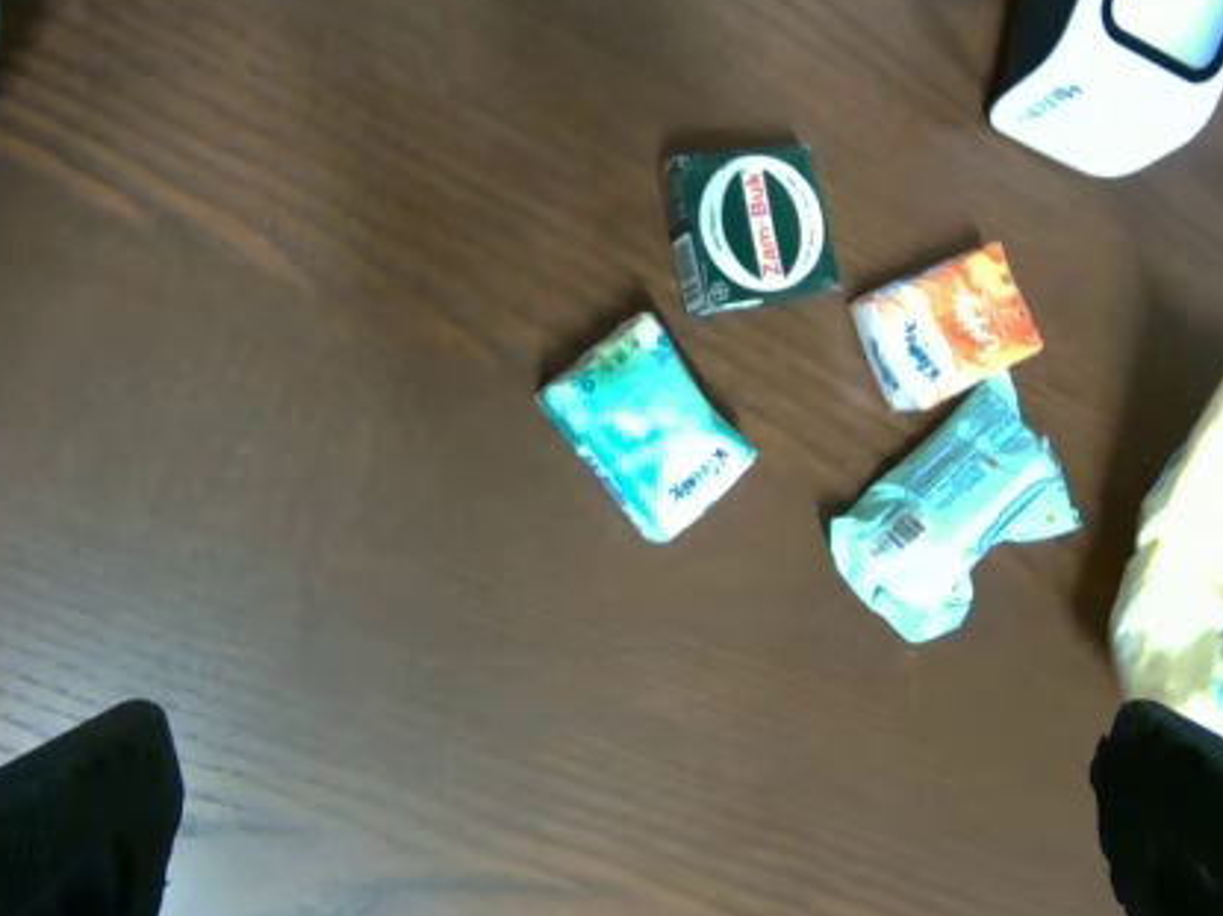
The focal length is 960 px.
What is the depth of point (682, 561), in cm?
39.2
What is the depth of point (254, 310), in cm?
34.3
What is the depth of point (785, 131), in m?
0.426
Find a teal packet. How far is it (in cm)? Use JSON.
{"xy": [632, 413], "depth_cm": 35.5}
